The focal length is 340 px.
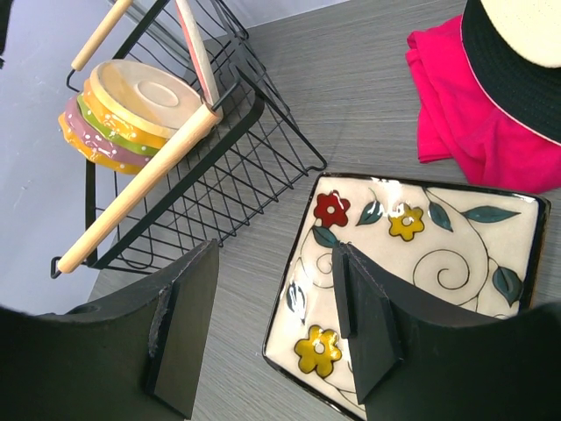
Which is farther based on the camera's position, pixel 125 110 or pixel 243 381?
pixel 125 110

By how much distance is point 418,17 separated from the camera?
1.416 feet

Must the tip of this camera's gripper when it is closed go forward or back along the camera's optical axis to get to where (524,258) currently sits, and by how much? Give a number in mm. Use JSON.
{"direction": "forward", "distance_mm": 95}

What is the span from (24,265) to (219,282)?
0.467 m

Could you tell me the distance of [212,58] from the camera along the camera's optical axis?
716mm

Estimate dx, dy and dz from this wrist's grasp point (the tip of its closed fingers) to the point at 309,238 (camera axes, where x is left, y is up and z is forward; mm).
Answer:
(-33, -12, 215)

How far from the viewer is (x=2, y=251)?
0.650m

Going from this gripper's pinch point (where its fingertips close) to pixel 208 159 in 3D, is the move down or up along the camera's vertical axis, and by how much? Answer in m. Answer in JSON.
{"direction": "up", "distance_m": 0.069}

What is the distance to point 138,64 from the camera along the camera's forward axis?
584 millimetres

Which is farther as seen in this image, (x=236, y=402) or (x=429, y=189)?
(x=236, y=402)

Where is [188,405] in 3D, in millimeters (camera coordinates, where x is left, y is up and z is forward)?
(29, -62, 107)

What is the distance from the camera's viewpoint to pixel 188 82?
75.2cm

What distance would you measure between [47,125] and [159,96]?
10.22 inches

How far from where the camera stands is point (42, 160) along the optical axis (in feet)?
2.192

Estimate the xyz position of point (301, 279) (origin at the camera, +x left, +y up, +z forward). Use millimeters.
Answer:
(-20, -72, 357)

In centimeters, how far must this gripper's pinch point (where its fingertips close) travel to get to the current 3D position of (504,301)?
19.6

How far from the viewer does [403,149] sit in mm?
385

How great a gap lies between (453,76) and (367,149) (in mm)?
117

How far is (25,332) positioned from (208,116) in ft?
0.854

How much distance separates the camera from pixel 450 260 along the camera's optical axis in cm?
28.0

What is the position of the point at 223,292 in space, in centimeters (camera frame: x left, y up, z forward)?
(8.2, -11.5, 48.0)

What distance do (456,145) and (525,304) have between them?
0.161 m

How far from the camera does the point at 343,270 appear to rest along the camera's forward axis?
5.45 inches

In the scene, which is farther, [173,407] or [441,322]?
[173,407]

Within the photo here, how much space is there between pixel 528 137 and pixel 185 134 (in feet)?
0.956

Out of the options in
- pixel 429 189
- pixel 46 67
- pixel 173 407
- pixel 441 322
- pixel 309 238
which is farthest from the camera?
pixel 46 67

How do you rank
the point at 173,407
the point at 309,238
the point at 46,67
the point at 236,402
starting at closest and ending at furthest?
the point at 173,407, the point at 309,238, the point at 236,402, the point at 46,67
